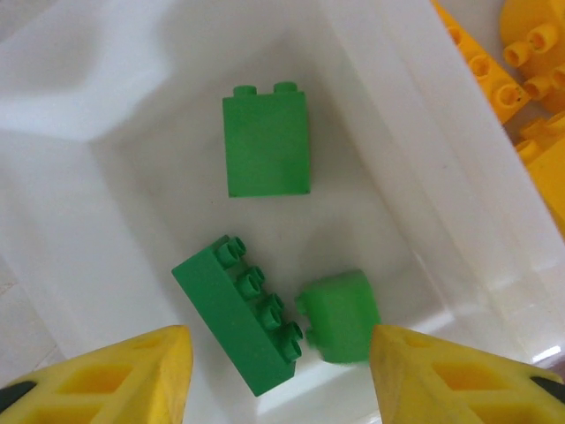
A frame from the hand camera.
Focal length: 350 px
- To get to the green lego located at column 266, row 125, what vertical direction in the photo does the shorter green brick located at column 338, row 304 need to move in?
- Up.
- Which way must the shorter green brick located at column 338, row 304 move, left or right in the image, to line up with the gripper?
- Left.
